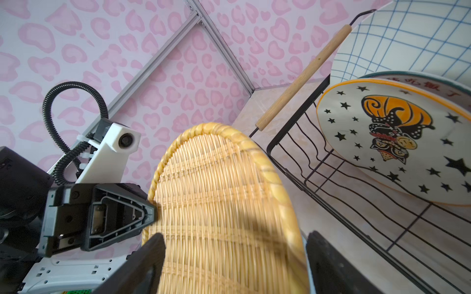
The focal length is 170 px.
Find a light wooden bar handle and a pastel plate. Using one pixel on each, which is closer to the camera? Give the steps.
Light wooden bar handle: pixel (324, 54), depth ≈ 30.6 cm
Pastel plate: pixel (429, 81), depth ≈ 17.8 cm
Comparison: 17.8 < 30.6
Closer: pastel plate
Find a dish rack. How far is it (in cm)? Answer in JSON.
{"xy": [395, 221], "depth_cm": 27.0}
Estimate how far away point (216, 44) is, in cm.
75.2
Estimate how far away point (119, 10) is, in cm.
55.9
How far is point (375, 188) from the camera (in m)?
0.300
